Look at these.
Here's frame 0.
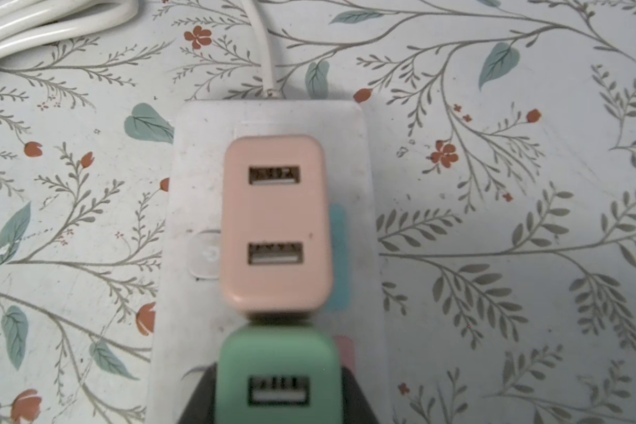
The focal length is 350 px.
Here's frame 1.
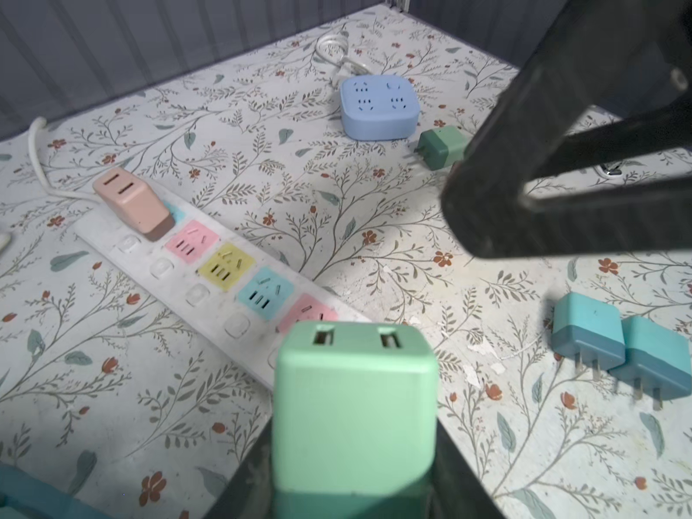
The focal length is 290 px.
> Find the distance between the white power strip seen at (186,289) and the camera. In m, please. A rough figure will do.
0.23
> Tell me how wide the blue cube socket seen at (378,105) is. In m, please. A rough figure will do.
0.10
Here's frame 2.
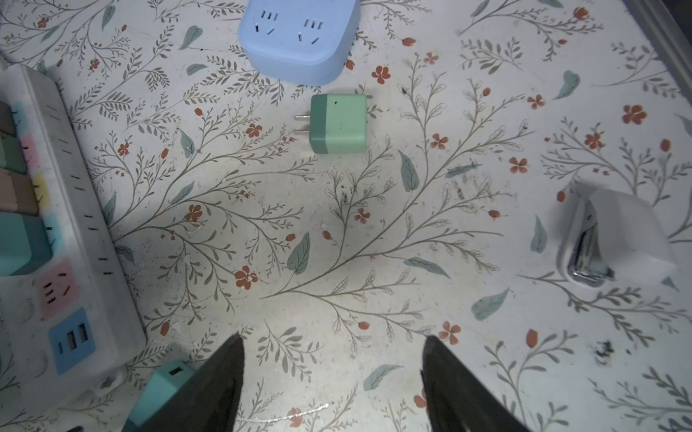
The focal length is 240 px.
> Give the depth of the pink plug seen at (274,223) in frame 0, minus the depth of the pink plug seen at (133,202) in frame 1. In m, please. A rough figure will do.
-0.14
